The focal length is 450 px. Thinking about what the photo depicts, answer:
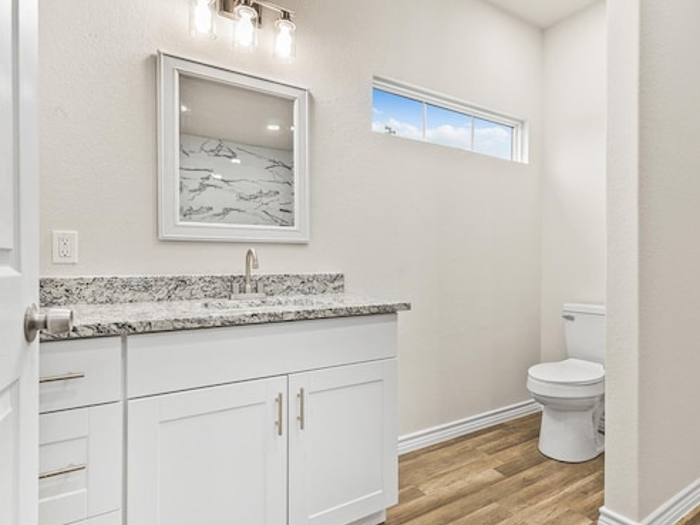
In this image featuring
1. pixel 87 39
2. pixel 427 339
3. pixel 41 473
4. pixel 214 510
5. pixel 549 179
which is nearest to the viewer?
pixel 41 473

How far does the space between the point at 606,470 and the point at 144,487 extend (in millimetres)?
1621

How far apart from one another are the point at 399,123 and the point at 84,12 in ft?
4.71

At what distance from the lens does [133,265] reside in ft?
5.74

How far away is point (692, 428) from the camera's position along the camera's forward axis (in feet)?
5.87

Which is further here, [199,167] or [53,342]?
[199,167]

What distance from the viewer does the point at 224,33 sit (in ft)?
6.30

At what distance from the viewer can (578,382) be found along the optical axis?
2105 millimetres

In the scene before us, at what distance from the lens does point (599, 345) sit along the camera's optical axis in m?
2.44

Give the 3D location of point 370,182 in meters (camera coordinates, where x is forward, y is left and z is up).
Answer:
(2.27, -0.11, 0.40)

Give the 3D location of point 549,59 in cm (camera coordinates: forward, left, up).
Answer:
(297, -136, 137)

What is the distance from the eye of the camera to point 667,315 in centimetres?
165

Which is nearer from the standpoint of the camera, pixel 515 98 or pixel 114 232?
pixel 114 232

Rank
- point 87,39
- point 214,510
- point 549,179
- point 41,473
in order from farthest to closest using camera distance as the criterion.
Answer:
1. point 549,179
2. point 87,39
3. point 214,510
4. point 41,473

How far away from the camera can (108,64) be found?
1.72 meters

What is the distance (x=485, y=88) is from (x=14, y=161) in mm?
2586

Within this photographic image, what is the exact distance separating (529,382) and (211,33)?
2187 millimetres

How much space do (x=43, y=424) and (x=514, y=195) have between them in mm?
2631

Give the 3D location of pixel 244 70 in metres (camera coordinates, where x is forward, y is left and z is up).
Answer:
(1.94, 0.44, 0.81)

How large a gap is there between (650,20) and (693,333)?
126 centimetres

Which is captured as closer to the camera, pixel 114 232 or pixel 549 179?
pixel 114 232

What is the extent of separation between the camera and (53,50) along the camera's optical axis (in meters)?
1.63

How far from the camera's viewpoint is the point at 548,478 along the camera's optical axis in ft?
6.64
